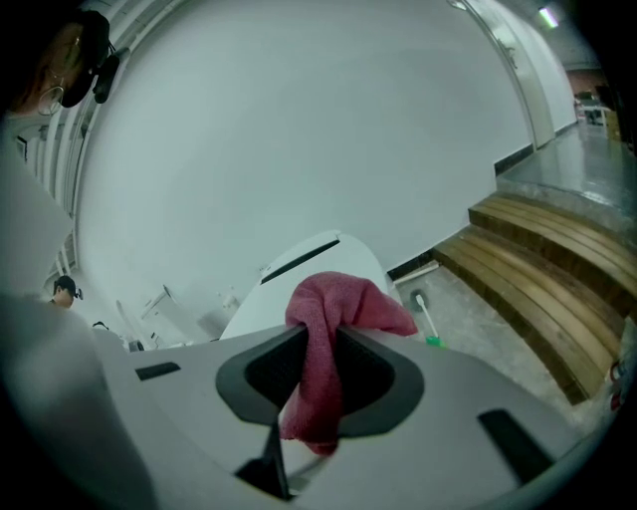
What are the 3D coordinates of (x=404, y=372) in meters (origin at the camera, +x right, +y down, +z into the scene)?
(0.034, 0.047, 0.046)

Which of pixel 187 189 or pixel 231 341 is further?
pixel 187 189

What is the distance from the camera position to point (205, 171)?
601 millimetres

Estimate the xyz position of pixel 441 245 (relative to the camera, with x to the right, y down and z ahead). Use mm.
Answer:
(712, -43, 742)

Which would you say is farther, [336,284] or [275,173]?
[275,173]

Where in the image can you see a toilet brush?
(433,341)

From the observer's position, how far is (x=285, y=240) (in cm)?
75.6

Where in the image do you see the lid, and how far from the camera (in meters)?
(300, 262), 0.465 meters

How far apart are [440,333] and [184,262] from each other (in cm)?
146.5

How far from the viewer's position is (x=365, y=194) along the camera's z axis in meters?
0.667

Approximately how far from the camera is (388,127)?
536 mm

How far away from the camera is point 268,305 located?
40.7 centimetres

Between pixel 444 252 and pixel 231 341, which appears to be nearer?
pixel 231 341

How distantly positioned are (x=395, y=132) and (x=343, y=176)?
0.335 meters

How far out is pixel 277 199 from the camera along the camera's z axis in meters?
0.674

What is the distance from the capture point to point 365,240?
75.9 cm

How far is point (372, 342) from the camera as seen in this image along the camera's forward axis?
0.074 meters

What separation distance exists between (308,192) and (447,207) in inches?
30.47

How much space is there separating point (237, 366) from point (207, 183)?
889 millimetres

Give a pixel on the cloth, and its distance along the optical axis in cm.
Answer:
[343, 304], 11.1 cm
